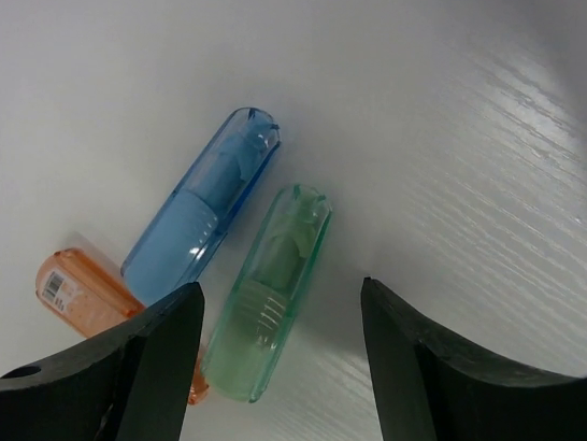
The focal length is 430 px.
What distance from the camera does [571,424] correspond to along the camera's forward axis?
4.1 cm

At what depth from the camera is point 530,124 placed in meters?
0.13

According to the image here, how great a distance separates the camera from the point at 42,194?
0.593 feet

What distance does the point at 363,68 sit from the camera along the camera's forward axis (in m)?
0.14

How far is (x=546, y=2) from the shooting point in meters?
0.12

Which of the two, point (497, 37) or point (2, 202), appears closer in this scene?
point (497, 37)

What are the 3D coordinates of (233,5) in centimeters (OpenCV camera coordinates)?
(-2.0, -7.3, 14.7)

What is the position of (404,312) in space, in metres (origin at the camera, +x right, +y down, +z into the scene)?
(0.029, 0.024, 0.109)

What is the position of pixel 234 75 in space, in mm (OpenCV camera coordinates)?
(-21, -51, 150)

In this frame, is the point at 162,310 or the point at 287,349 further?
the point at 287,349

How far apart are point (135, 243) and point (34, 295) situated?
2.73 inches

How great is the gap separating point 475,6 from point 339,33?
0.04 m

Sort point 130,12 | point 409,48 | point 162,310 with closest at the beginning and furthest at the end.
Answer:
point 162,310
point 409,48
point 130,12

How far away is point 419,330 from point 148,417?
6.3 cm

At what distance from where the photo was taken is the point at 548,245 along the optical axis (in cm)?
13.2

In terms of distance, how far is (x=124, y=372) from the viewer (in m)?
0.08

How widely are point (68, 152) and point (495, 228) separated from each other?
16.4cm

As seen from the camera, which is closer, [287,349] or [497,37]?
[497,37]

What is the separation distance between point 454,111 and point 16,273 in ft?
0.64

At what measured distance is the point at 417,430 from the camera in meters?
0.08

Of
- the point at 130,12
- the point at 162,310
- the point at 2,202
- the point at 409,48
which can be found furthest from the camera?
the point at 2,202

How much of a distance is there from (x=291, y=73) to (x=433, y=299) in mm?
91

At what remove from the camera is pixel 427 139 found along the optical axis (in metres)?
0.14
